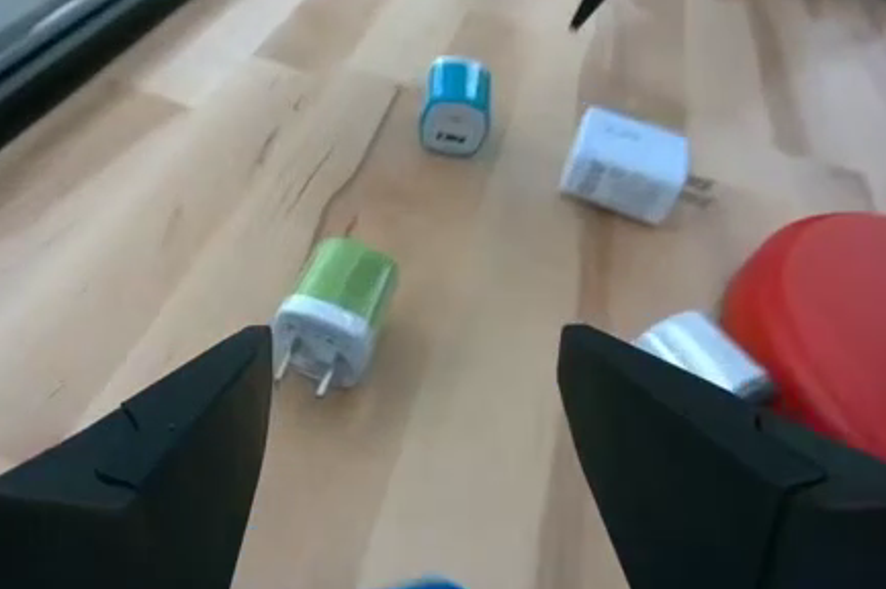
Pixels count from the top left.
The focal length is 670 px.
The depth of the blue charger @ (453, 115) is 27.8 centimetres.
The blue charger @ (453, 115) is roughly 2.8 centimetres across.
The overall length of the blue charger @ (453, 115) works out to 4.1 centimetres.
